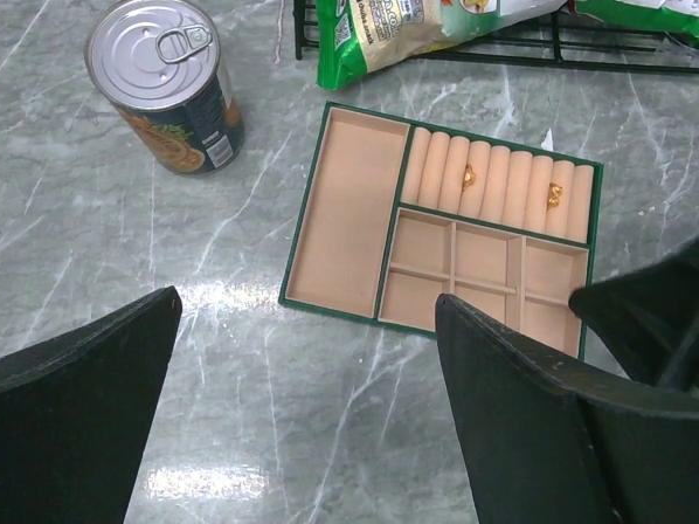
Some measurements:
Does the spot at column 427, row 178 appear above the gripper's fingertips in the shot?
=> yes
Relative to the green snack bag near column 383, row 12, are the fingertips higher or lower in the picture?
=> lower
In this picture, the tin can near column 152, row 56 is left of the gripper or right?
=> left
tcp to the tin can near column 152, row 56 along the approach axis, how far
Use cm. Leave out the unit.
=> 16.2
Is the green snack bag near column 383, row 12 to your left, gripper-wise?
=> no
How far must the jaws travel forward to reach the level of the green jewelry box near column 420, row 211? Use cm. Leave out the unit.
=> 15.0
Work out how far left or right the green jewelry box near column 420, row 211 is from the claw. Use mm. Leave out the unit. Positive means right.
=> +74
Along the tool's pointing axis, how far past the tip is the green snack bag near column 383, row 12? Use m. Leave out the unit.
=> 0.225
